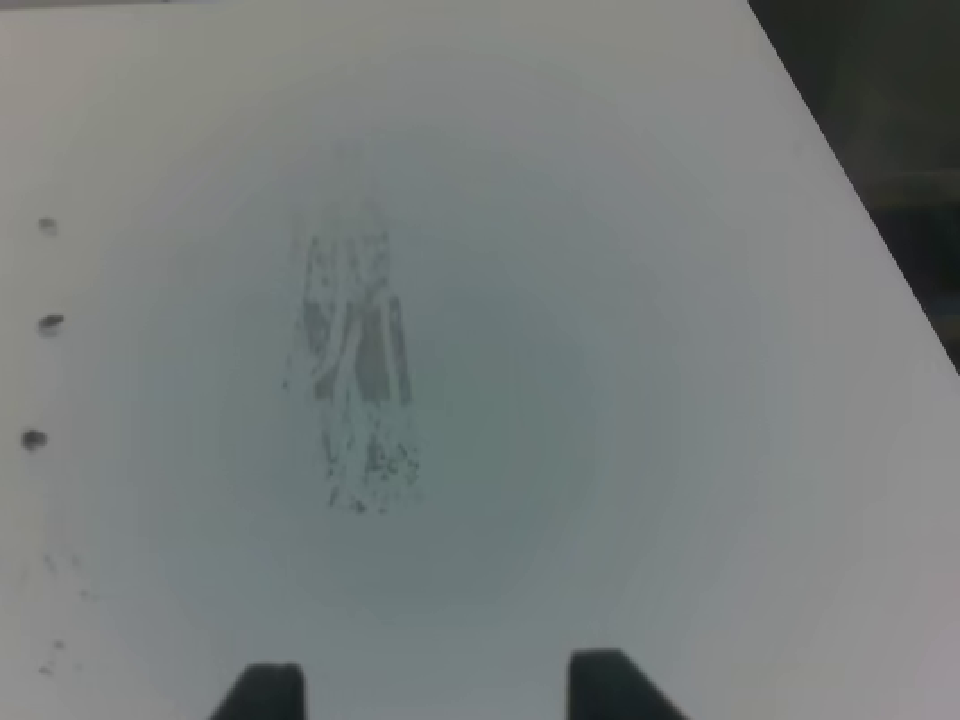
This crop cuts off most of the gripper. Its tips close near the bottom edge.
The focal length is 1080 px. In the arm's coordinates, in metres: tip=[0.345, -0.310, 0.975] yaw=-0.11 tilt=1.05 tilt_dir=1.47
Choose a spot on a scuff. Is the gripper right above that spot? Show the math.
Scuff: pixel (360, 384)
Spot straight below the gripper: below the image
Error right in the image ≈ -0.018 m
Error up in the image ≈ 0.260 m
Image right, in the arm's axes = (cos(yaw), sin(yaw)) = (cos(-0.11), sin(-0.11)) = (0.994, -0.110)
Image up, in the arm's axes = (-sin(yaw), cos(yaw)) = (0.110, 0.994)
Move = error right · image right + error up · image up = -0.018 · (0.994, -0.110) + 0.260 · (0.110, 0.994) = (0.011, 0.260) m
Goal = tip + move = (0.345, -0.310) + (0.011, 0.260) = (0.356, -0.050) m
Distance to move = √(0.011² + 0.260²) = 0.260 m
Lined up (within 0.02 m)? 0.260 ≥ 0.02, so no
